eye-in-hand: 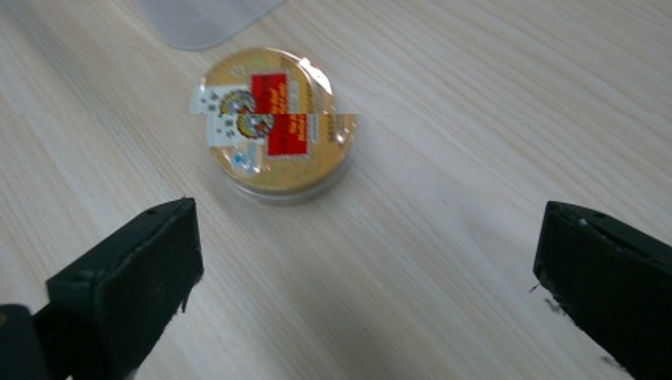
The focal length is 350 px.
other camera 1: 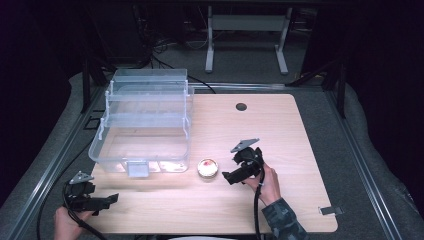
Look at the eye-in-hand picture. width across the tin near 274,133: 67 mm.
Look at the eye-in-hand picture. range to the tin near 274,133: 162 mm.
